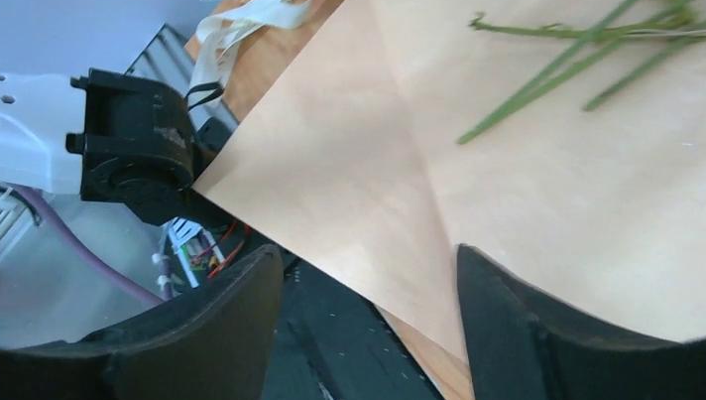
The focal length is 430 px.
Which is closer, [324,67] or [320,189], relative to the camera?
[320,189]

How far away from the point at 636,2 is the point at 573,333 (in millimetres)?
295

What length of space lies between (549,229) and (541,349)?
208mm

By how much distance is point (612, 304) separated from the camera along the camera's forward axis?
0.230 meters

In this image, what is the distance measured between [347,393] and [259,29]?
1.240 ft

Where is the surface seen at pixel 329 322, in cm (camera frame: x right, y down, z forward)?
(-1.7, 9.0, 31.5)

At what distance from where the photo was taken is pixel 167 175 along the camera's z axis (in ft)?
0.963

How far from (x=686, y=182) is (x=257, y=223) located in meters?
0.289

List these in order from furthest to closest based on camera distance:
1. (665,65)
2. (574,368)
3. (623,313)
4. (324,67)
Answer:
(324,67) → (665,65) → (623,313) → (574,368)

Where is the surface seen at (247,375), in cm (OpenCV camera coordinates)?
(-2.7, 4.6, 11.1)

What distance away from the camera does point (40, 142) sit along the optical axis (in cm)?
25.0

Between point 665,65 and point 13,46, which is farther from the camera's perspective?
point 13,46

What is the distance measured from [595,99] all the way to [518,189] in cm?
7.5

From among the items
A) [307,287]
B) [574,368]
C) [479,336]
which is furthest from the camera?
[307,287]

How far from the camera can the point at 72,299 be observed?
48.5 cm

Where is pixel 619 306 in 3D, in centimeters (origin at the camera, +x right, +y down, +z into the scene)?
(14.7, 5.9, 22.8)

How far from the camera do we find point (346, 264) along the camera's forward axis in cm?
32.0

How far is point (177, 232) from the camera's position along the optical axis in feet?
1.408

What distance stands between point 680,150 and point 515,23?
14.7cm

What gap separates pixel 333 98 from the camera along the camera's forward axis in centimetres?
38.2

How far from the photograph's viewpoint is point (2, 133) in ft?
0.803

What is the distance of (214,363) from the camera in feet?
0.290

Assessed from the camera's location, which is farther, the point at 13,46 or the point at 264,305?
the point at 13,46
